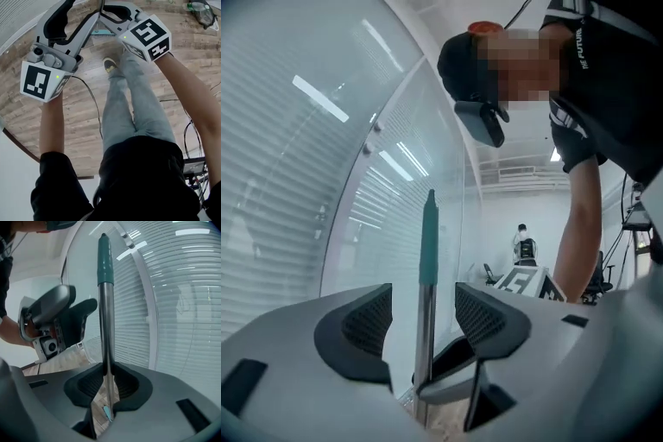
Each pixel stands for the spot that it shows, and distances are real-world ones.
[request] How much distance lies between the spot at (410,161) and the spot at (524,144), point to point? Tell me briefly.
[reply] About 316 centimetres.
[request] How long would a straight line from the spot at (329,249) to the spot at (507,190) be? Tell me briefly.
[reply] Roughly 392 centimetres.
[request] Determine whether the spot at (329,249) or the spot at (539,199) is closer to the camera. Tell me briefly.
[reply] The spot at (329,249) is nearer.
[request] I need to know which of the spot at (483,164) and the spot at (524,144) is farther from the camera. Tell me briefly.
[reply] The spot at (483,164).
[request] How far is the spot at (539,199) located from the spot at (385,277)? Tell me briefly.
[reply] Estimated: 436 centimetres.
